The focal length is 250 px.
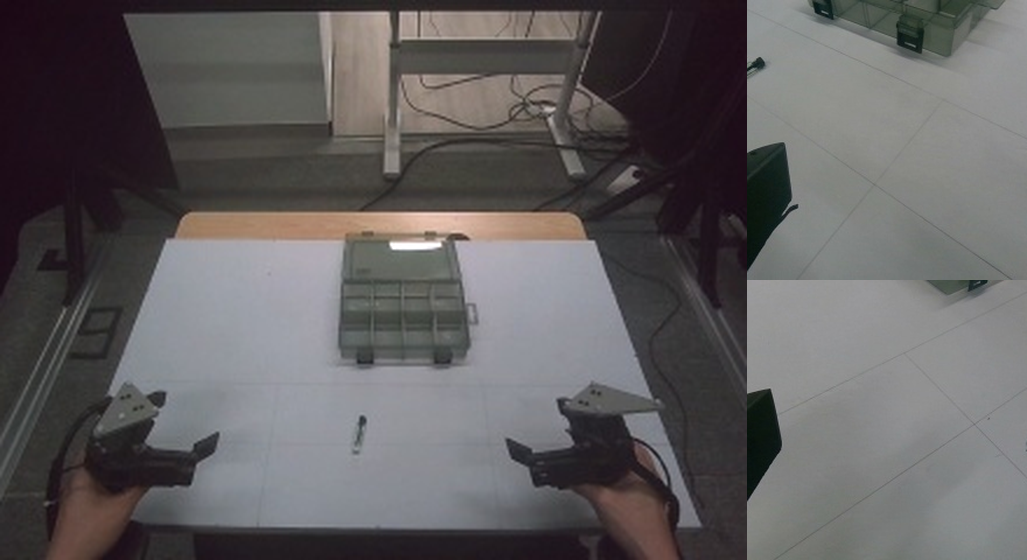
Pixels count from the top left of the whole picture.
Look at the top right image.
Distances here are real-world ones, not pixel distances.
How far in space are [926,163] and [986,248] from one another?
0.066 metres

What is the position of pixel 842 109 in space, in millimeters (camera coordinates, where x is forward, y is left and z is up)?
(221, 39, 27)

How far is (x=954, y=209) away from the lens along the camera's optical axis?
6.54 inches

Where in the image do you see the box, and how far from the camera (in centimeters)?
(917, 14), 21.6 centimeters

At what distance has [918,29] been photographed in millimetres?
222

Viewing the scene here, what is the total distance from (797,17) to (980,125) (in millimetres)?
251

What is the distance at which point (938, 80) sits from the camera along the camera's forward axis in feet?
0.745

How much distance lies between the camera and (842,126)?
21.1cm

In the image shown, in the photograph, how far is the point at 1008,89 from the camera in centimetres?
21.5

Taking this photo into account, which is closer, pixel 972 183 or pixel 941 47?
pixel 972 183

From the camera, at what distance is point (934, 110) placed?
8.29 inches

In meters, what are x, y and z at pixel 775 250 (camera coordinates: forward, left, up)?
(0.163, 0.071, -0.071)

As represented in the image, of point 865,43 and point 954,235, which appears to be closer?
point 954,235

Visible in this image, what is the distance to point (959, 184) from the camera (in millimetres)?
175

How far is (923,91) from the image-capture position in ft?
0.729

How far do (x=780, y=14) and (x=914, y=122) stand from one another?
0.233 meters

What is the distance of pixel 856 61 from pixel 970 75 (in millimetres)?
110

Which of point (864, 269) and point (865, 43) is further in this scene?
point (865, 43)
